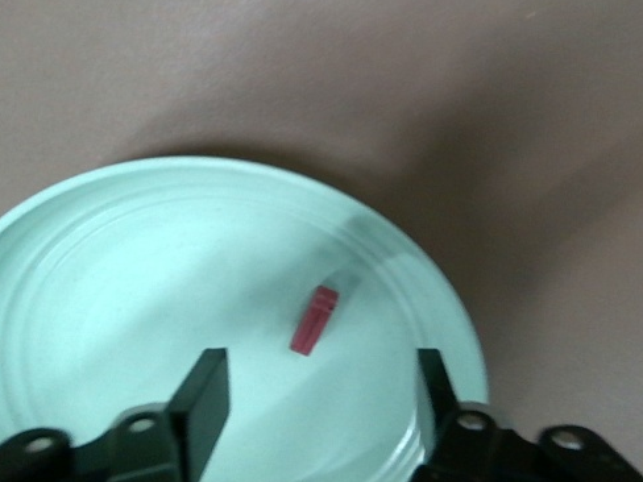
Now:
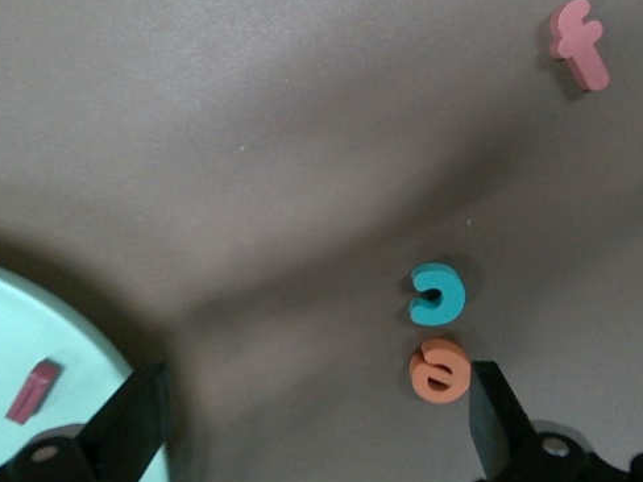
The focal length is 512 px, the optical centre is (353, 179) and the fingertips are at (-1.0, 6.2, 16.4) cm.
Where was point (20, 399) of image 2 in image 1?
[305, 329]
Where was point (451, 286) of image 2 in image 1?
out of view
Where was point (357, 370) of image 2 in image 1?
out of view
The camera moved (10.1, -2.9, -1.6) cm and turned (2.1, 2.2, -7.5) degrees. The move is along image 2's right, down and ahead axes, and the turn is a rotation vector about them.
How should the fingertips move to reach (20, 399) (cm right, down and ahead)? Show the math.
In image 1: (305, 329)
Lens distortion: small
With the camera's turn undone = (305, 329) rotated by (-2.1, -2.2, 7.5) degrees = (264, 341)
Shift in x = 264 − 20 = 244 px
Pixels from centre = 264 − 353 = -89 px
Depth = (focal length × move right − pixels from centre × move ahead) / shift = (512 × 10.1 − (-89) × (-1.6)) / 244 = (5171.2 − 142.4) / 244 = 5028.8 / 244 = 20.6 cm
Right of the camera ≈ -13.6 cm
Down from the camera ≈ 9.0 cm
Offset = (right, down, depth) − fingertips = (-13.6, 9.0, 20.6) − (-1.0, 6.2, 16.4) = (-12.6, 2.8, 4.2) cm
Is that point where the fingertips would close? no
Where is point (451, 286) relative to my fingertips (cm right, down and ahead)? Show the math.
In image 1: out of view, so can't triangulate
Depth by eye ≈ 20.1 cm
Right of the camera = (x − centre x) × depth / focal length = (451 − 353) × 20.1 / 512 = 3.8 cm
Down from the camera = (y − centre y) × depth / focal length = (286 − 179) × 20.1 / 512 = 4.2 cm
Offset = (right, down, depth) − fingertips = (3.8, 4.2, 20.1) − (-1.0, 6.2, 16.4) = (4.8, -2.0, 3.7) cm
Is that point where the fingertips would close? no
